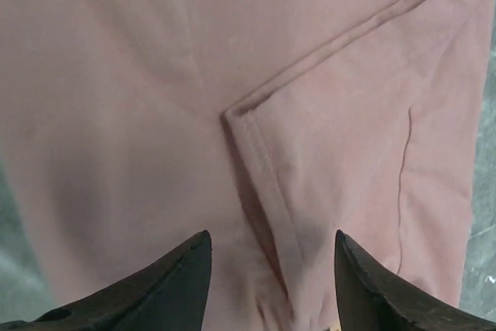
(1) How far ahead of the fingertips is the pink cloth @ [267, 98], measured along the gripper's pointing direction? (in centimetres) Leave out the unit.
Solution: 5.4
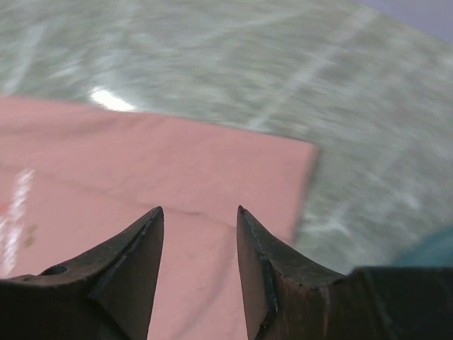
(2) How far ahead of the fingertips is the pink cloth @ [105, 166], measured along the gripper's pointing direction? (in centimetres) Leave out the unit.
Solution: 13.5
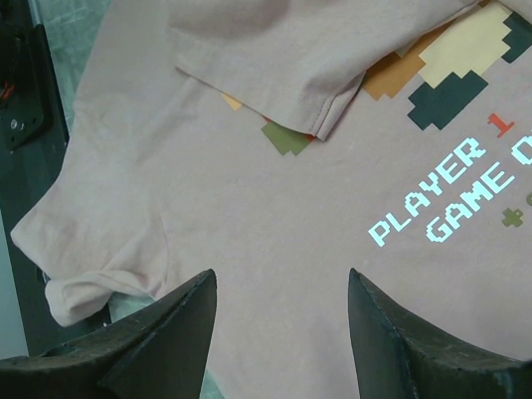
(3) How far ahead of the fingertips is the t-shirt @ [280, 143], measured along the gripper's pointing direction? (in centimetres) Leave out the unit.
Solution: 14.1
